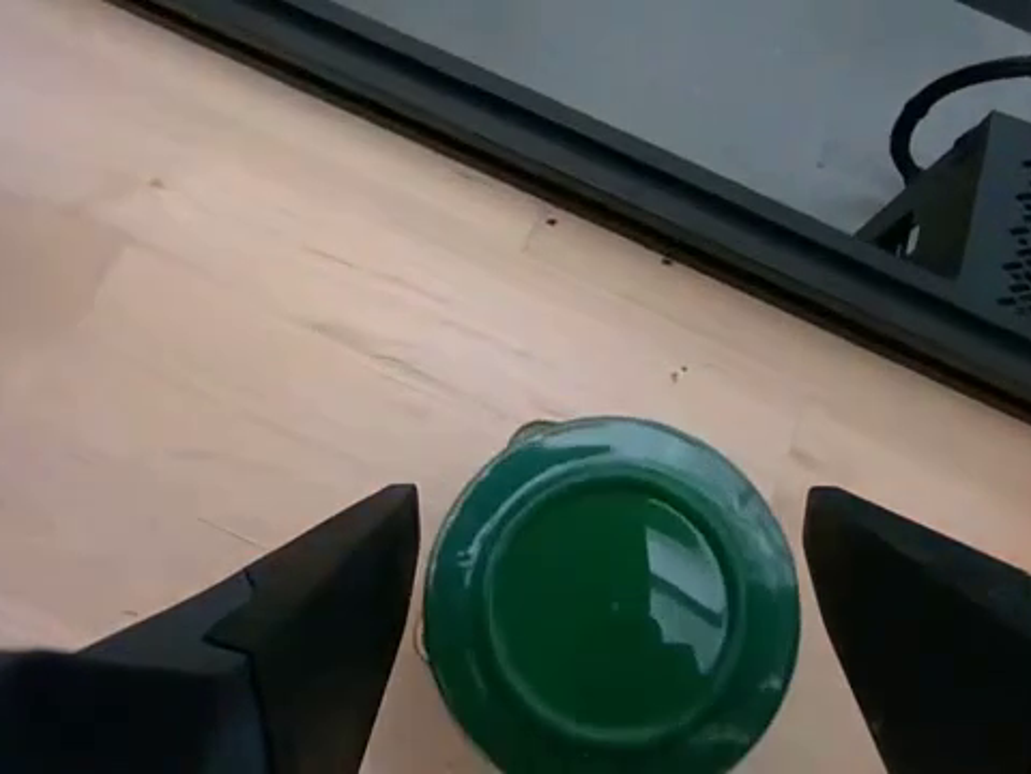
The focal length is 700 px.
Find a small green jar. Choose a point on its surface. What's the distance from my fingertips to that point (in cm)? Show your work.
Where the fingertips would meet: pixel (613, 509), depth ≈ 10.9 cm
Small green jar: pixel (611, 592), depth ≈ 8.2 cm
Ahead = object depth - fingertip depth = 8.2 - 10.9 = -2.7 cm
Right of the fingertips ≈ -0.3 cm
Down from the fingertips ≈ 0.5 cm
Straight-line distance = √(ahead² + right² + down²) = √((-2.7)² + (-0.3)² + 0.5²) = 2.8 cm
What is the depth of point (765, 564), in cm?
8.3
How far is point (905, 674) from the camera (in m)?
0.081
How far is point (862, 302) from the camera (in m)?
0.191
